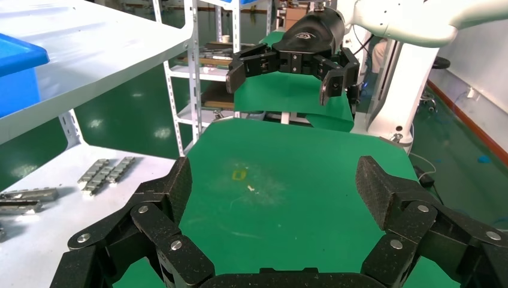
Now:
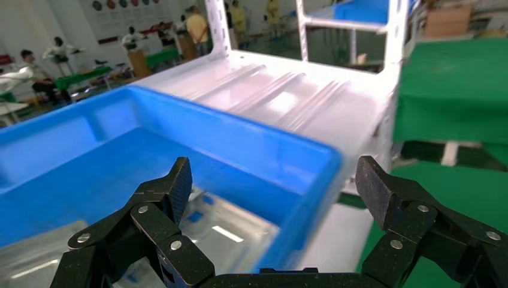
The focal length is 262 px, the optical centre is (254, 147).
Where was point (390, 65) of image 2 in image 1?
[188, 22]
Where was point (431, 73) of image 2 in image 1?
hidden
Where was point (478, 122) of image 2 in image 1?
[300, 96]
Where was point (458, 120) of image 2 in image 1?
[287, 94]
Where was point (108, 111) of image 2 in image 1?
out of view
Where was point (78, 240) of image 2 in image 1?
on the gripper
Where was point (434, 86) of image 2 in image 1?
hidden
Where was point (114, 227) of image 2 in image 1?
on the gripper
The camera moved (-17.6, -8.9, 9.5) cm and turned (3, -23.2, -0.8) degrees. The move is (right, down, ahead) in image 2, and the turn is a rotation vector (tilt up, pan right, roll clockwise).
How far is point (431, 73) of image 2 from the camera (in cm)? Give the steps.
Same point in image 1: hidden, so can't triangulate
Depth ~ 131.2 cm
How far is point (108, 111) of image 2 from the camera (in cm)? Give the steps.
Same point in image 1: out of view, so can't triangulate
Depth ~ 39.5 cm
